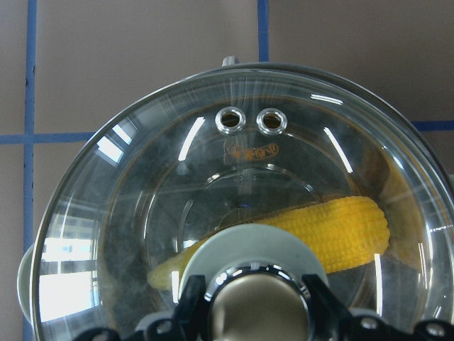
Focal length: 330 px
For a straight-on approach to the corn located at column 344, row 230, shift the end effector seven centimetres to the right and one centimetre up.
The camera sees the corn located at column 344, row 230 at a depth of twenty-three centimetres.
